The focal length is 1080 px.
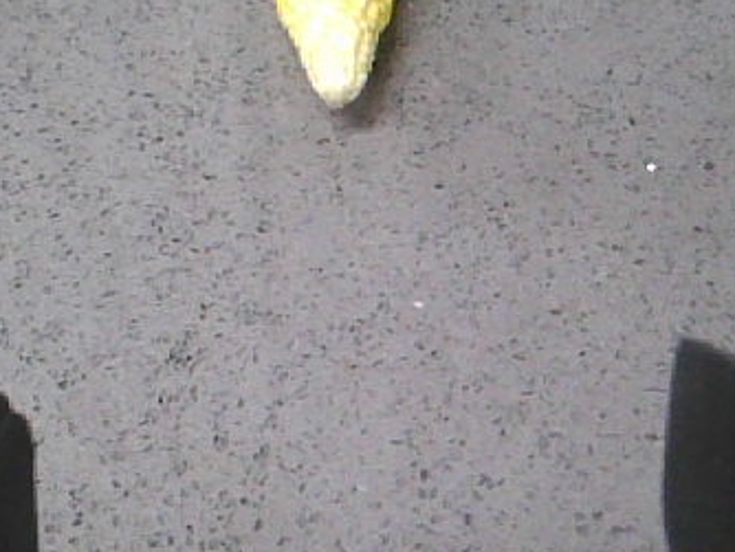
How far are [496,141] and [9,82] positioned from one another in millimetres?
158

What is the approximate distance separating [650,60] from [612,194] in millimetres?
58

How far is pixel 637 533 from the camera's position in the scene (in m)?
0.275

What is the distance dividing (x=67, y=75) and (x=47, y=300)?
8.4 cm

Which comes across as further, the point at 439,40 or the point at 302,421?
the point at 439,40

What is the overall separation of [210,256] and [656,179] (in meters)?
0.137

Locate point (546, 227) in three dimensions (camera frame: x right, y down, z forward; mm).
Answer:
(53, -14, 321)

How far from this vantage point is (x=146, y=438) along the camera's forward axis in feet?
0.933

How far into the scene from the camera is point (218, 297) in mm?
306

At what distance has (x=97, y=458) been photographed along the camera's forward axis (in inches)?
11.07

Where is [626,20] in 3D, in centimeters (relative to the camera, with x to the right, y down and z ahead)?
(8.8, -8.7, 36.6)

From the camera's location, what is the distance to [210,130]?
0.337 m

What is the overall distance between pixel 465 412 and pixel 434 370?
1.4 centimetres

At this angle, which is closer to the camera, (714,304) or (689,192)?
(714,304)

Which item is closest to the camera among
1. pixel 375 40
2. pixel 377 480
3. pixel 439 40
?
pixel 377 480

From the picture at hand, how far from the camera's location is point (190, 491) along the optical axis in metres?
0.277

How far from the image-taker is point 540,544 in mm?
273

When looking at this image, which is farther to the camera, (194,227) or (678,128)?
(678,128)

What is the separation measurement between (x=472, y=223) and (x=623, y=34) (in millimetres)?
96

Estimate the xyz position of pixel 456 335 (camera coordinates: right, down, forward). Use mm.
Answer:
(24, 16, 302)

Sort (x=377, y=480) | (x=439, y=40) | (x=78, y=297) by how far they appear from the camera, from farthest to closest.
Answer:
(x=439, y=40) → (x=78, y=297) → (x=377, y=480)

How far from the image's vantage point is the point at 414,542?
0.894ft

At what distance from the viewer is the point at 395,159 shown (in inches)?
13.11
